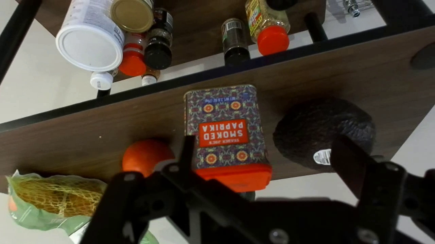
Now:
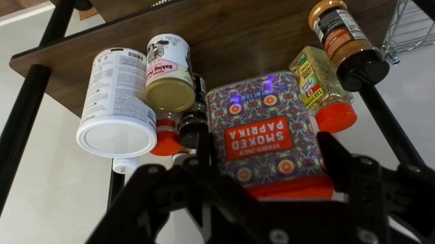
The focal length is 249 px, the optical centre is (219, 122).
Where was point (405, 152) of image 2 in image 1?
hidden
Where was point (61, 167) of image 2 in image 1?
hidden
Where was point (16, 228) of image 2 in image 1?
hidden
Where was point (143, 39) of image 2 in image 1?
out of view
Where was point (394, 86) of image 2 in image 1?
hidden
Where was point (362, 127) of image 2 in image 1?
hidden
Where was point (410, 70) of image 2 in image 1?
[372, 25]
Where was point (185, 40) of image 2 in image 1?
out of view
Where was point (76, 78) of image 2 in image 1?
[62, 9]
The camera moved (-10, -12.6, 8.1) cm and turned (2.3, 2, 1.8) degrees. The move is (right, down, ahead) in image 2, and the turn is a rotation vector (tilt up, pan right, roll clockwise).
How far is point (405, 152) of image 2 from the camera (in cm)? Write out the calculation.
Match in image 1: hidden, so can't triangulate
Depth by eye ≈ 38.9 cm
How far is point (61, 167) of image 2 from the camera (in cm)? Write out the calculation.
Match in image 1: hidden, so can't triangulate
Depth by eye ≈ 78.0 cm
